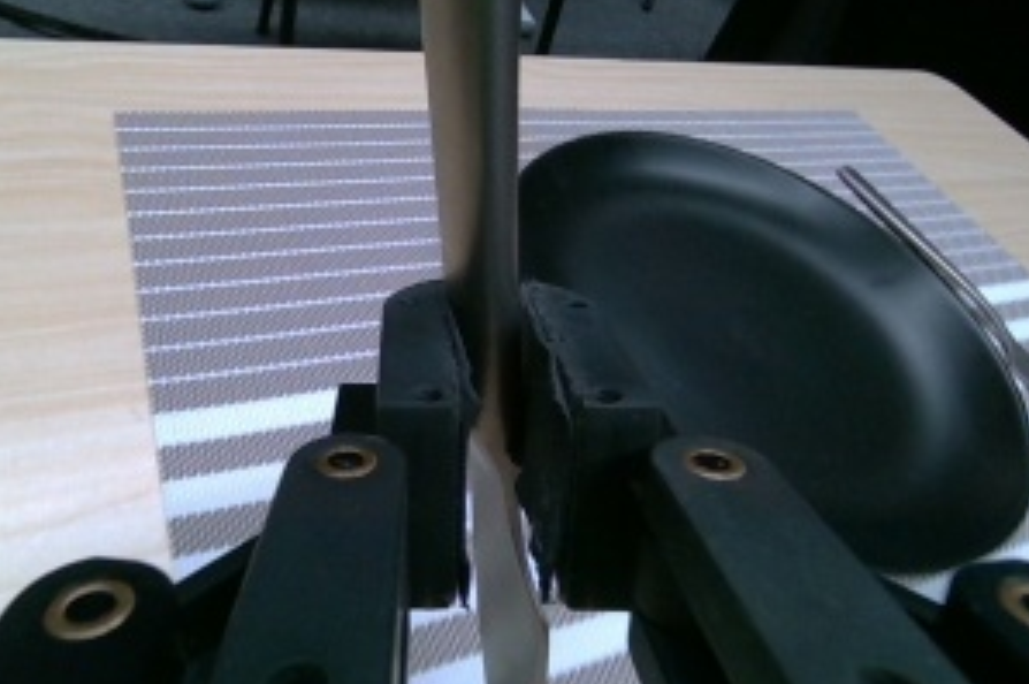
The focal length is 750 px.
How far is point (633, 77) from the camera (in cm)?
44.7
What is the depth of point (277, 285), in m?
0.272
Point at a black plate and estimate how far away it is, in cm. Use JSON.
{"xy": [813, 354], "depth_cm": 30.1}
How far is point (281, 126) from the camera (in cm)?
33.4
